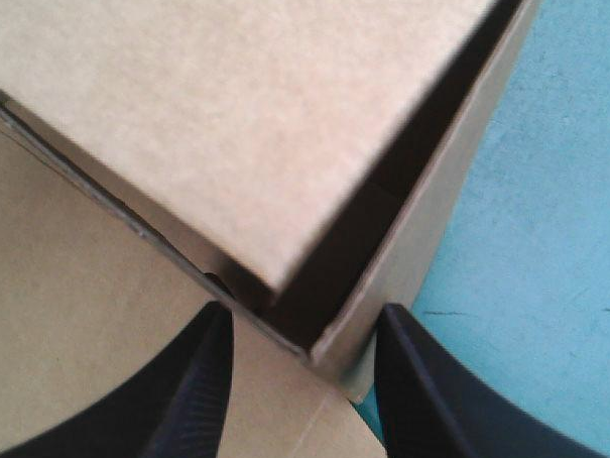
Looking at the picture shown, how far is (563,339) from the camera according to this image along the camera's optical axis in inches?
9.54

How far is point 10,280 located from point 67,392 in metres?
0.079

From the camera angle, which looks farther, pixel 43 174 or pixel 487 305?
pixel 43 174

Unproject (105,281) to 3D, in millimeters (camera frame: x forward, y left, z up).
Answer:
(296, 118, -31)

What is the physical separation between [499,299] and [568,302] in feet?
0.101

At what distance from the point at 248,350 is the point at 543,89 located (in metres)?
0.210

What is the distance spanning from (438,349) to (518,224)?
181mm

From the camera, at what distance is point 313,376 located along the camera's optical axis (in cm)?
26.2

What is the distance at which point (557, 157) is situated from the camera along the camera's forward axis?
0.847ft

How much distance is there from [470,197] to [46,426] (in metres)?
0.266

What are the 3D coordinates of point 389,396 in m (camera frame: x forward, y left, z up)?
(0.108, -0.018, -0.035)

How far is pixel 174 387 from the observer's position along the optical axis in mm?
81

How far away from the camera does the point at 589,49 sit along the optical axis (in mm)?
265

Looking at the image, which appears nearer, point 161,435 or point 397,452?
point 161,435

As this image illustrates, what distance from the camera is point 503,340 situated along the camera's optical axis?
247 mm

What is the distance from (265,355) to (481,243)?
12.7 cm

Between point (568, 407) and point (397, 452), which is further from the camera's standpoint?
point (568, 407)

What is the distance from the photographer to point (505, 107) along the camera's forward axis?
0.878ft

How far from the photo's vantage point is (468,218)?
0.856 ft

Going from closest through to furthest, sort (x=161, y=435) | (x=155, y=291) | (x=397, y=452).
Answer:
(x=161, y=435) → (x=397, y=452) → (x=155, y=291)

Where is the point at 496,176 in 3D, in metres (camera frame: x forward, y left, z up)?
(0.262, -0.100, 0.028)

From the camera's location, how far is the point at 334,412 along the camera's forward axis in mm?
257

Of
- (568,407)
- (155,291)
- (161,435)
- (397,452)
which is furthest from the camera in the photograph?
(155,291)
